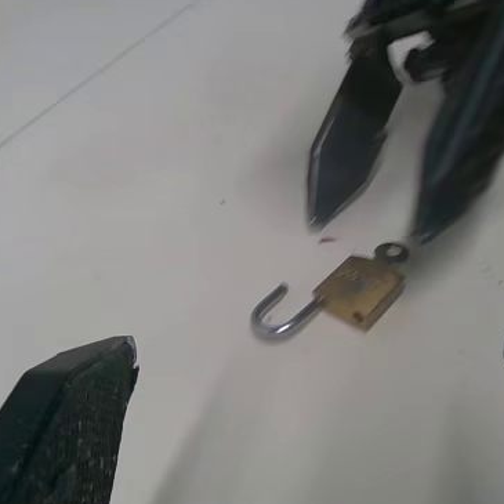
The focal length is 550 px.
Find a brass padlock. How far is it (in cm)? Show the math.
Position in the image: (362, 287)
Edge pixels: (257, 335), (402, 275)
Apparent size = sqrt((402 - 257)**2 + (335 - 275)**2) = 157 px
True size ~ 5.2 cm
Depth = focal length * true size / apparent size = 550 * 5.2 / 157 = 18.2 cm
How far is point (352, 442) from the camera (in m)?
0.151
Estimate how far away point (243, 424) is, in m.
0.161
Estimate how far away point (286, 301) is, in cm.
19.0
